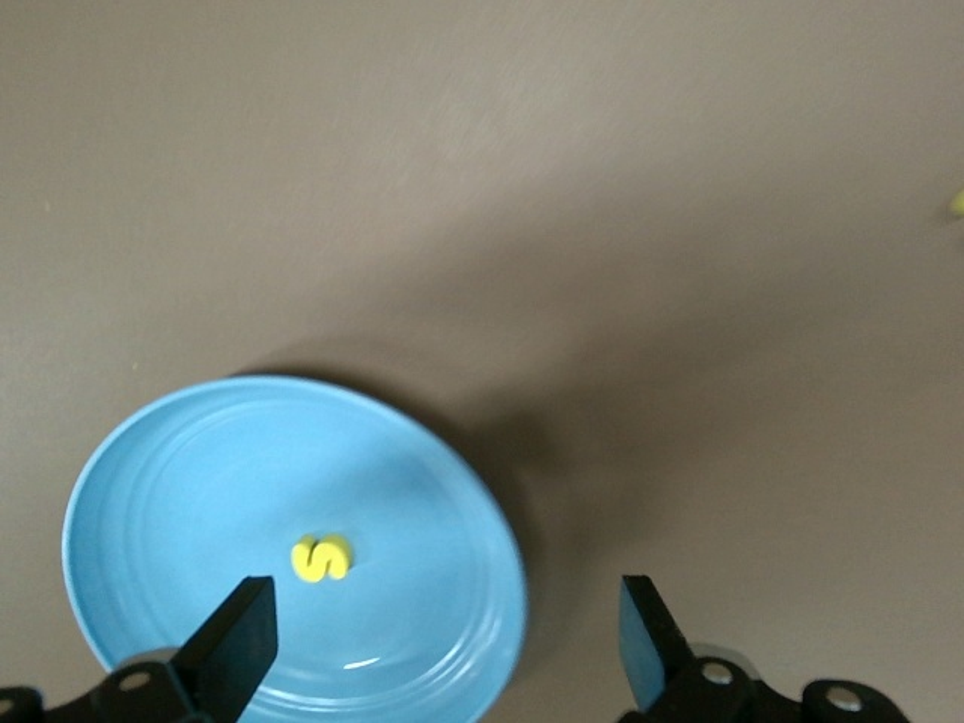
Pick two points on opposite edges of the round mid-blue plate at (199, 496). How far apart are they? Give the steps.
Actual size ≈ 19.0 cm
Edges: (64, 549), (517, 549)
Size in the image = 517 - 64 = 453 px
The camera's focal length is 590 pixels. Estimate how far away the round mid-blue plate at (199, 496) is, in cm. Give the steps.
Depth = focal length * actual size / size in the image = 590 * 19.0 / 453 = 24.7 cm
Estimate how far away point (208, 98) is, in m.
0.214
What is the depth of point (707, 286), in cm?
22.2
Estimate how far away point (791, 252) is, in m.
0.216
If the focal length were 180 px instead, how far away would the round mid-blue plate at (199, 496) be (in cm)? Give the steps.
Depth = focal length * actual size / size in the image = 180 * 19.0 / 453 = 7.5 cm
